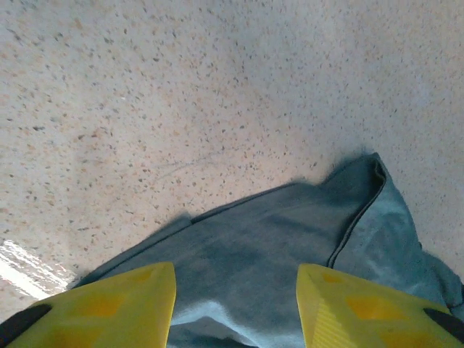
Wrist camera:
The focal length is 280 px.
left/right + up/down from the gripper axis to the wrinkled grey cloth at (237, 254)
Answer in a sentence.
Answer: Move the gripper 0.1 centimetres to the right and 10.7 centimetres down.
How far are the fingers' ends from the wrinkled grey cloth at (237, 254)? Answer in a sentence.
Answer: The gap from the gripper tips to the wrinkled grey cloth at (237, 254) is around 16.5 centimetres.
